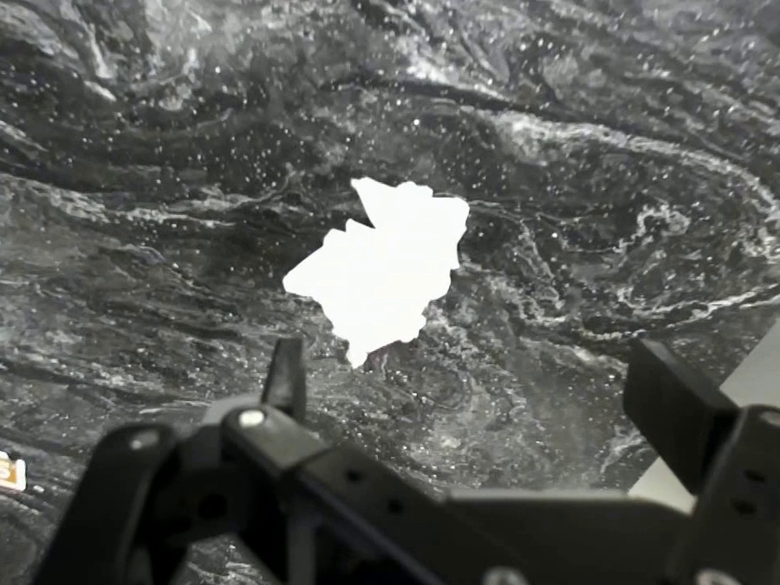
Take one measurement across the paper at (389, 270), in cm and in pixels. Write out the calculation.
True size ≈ 5.8 cm
Edges: (332, 231), (432, 300)
Size in pixels = √((432 − 332)² + (300 − 231)²) = 121 px
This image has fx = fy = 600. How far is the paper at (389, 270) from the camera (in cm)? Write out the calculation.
Depth = focal length × true size ÷ size in pixels = 600 × 5.8 ÷ 121 = 28.8 cm
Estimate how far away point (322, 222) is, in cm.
26.7
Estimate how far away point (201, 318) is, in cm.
30.1
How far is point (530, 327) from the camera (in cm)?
28.8
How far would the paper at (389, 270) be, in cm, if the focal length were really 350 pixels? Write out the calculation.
Depth = focal length × true size ÷ size in pixels = 350 × 5.8 ÷ 121 = 16.8 cm
